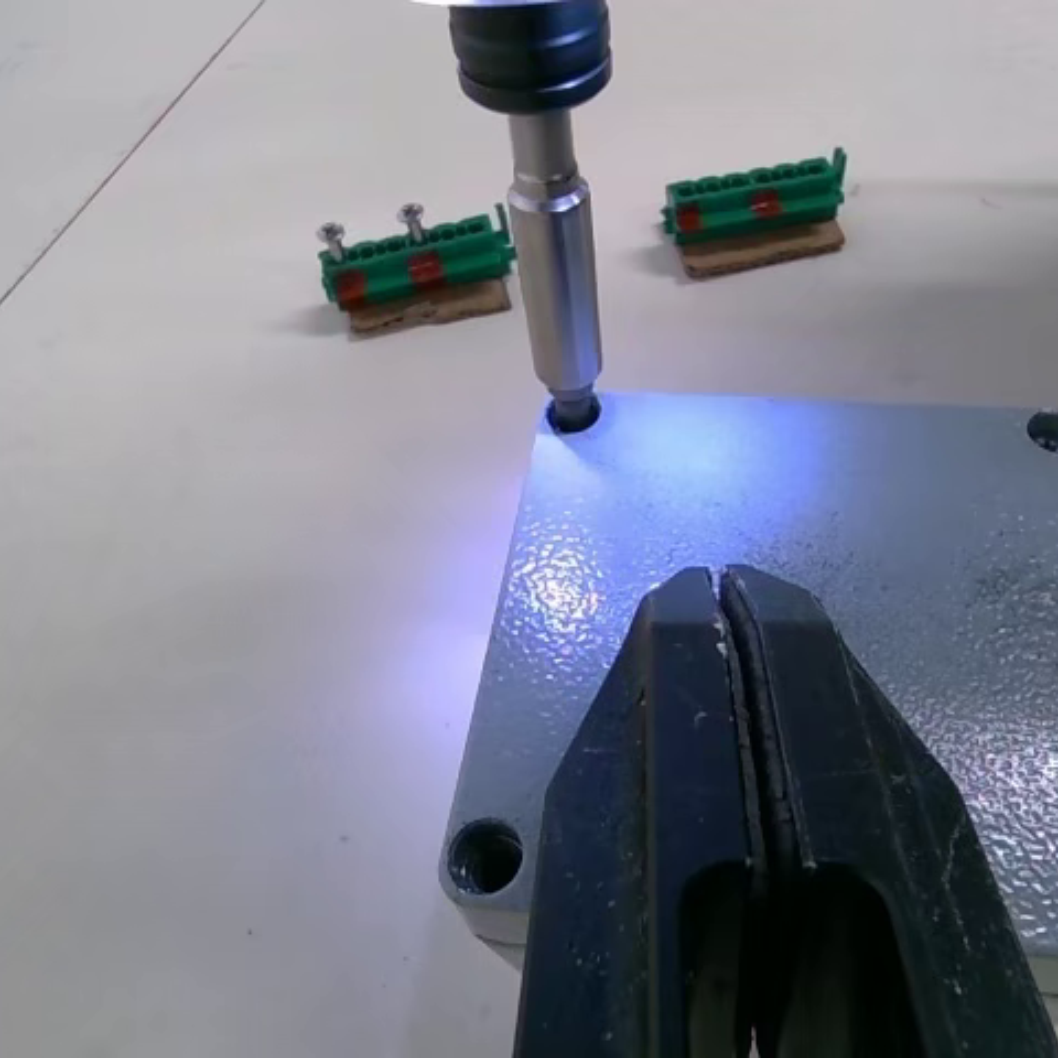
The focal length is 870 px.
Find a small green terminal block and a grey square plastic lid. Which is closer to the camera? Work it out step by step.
Small green terminal block: pixel (796, 192), depth: about 22.1 cm
Grey square plastic lid: pixel (953, 534), depth: about 10.9 cm
Compare the depths: 10.9 < 22.1
Closer: grey square plastic lid
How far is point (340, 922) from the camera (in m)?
0.130
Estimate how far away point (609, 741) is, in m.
0.072
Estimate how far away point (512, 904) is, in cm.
8.2
